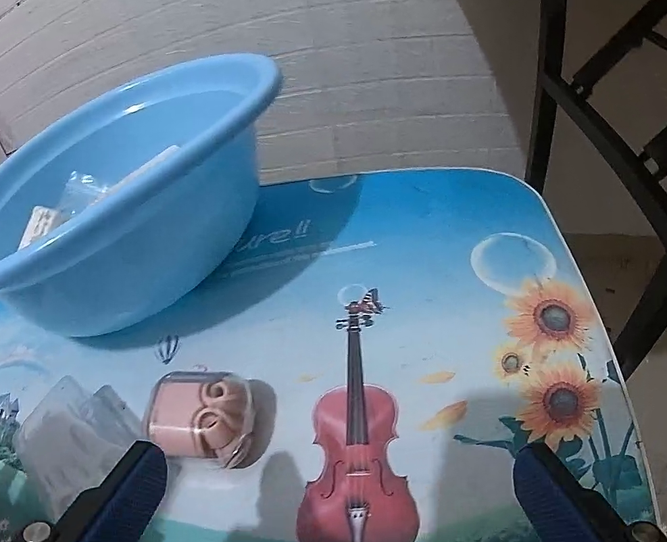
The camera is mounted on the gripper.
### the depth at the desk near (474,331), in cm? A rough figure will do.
19 cm

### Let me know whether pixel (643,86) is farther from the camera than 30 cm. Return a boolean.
True

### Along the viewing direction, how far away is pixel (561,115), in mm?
674 mm

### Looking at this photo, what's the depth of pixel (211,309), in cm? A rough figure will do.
23 cm

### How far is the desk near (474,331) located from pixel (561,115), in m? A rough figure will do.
0.70 m

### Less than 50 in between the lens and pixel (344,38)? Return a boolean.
True

